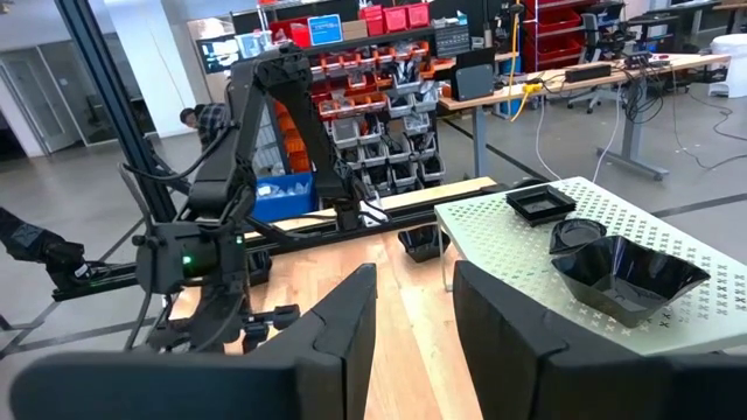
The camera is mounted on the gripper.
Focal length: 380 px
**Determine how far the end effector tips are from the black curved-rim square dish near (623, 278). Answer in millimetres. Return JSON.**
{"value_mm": 334}

